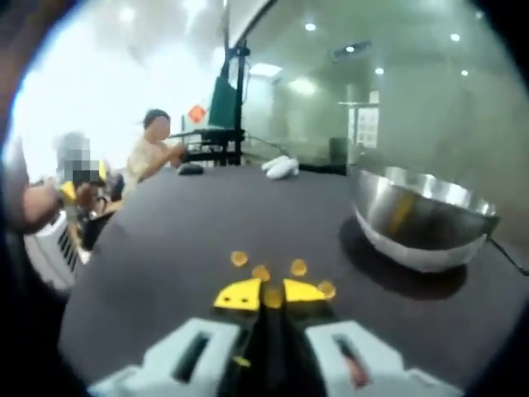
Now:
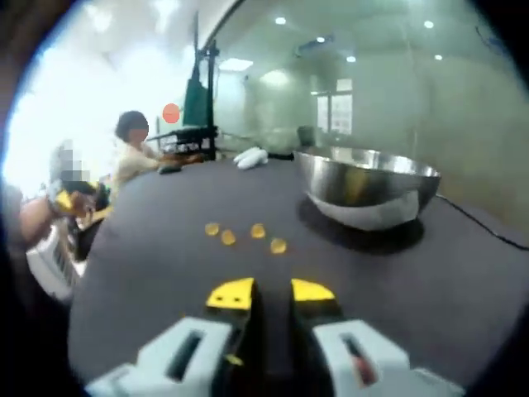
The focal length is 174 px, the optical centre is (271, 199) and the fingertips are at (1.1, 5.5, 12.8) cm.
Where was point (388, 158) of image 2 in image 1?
[440, 185]
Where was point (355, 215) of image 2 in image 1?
[401, 248]
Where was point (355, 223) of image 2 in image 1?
[399, 258]
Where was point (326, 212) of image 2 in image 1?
[372, 243]
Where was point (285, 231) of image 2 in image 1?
[313, 255]
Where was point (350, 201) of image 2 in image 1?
[400, 232]
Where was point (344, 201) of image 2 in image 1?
[394, 231]
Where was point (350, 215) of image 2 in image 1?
[396, 248]
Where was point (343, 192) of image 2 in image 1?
[395, 220]
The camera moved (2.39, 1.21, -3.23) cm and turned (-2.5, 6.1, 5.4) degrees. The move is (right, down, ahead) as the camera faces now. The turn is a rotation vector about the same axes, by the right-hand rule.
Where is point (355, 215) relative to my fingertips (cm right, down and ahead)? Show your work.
Same point in image 1: (401, 248)
Lens distortion: too large to triangulate
Depth by eye ~ 15.6 cm
Right of the camera ~ 8.2 cm
Down from the camera ~ 1.5 cm
Offset = (right, down, depth) - fingertips = (8.2, 1.5, 15.6) - (1.1, 5.5, 12.8) = (7.1, -4.0, 2.8) cm
Between the fingers? no
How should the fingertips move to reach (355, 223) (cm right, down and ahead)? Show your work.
Same point in image 1: (399, 258)
Lens distortion: too large to triangulate
Depth by eye ~ 16.8 cm
Right of the camera ~ 8.9 cm
Down from the camera ~ 2.5 cm
Offset = (right, down, depth) - fingertips = (8.9, 2.5, 16.8) - (1.1, 5.5, 12.8) = (7.8, -3.0, 4.0) cm
Between the fingers? no
